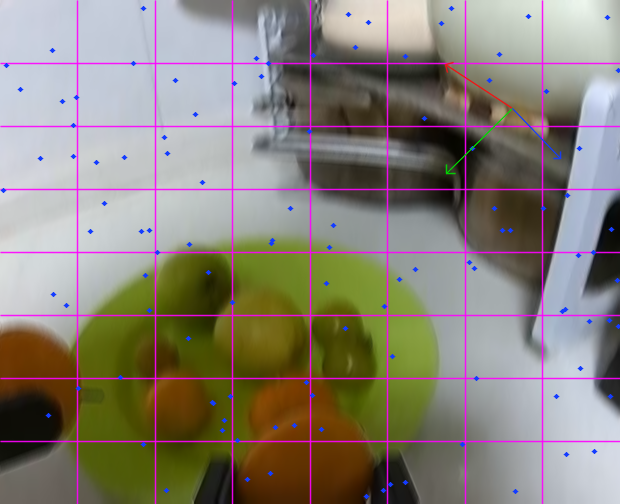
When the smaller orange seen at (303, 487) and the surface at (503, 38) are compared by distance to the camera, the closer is the smaller orange seen at (303, 487).
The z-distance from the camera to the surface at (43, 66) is 0.426 m.
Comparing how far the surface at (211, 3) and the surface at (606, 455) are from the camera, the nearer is the surface at (606, 455).
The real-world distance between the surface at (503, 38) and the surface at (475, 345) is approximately 0.181 m.
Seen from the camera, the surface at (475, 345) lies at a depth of 0.289 m.
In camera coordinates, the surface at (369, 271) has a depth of 0.325 m.
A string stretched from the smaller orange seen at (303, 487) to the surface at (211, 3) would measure 0.501 m.
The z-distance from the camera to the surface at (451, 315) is 0.312 m.
